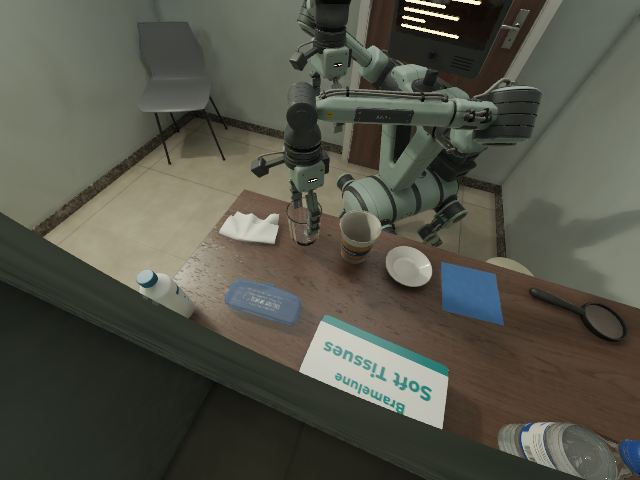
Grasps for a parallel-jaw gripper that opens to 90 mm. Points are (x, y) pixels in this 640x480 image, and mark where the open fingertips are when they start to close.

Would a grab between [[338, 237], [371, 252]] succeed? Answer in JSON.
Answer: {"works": false, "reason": "blocked"}

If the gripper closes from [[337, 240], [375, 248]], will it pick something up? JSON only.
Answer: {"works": true}

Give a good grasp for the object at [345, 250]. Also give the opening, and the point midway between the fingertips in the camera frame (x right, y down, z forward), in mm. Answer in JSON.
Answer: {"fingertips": [[336, 242], [375, 251]], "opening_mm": 86, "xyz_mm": [79, 15, 560]}

